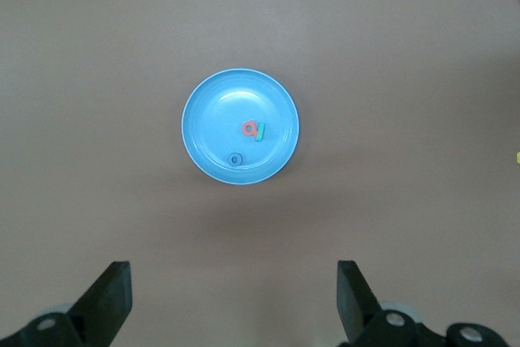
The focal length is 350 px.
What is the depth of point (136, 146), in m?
0.62
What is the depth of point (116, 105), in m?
0.61
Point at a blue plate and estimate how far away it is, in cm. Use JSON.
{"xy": [239, 116], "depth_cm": 60.7}
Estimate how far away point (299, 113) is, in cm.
61.1
